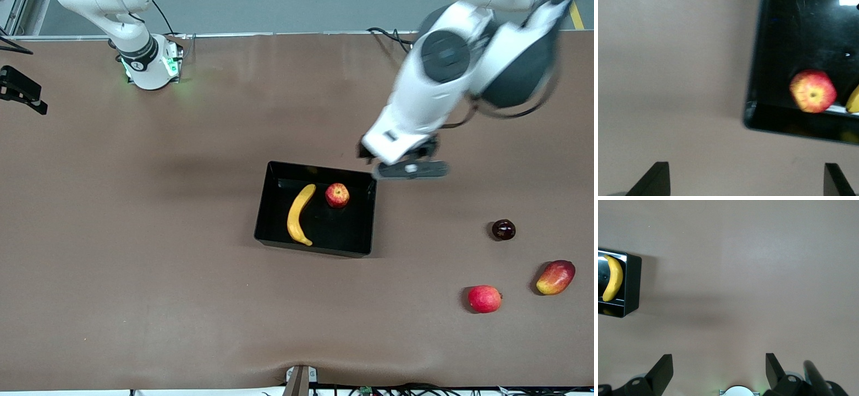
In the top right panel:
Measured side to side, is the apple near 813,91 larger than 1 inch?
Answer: Yep.
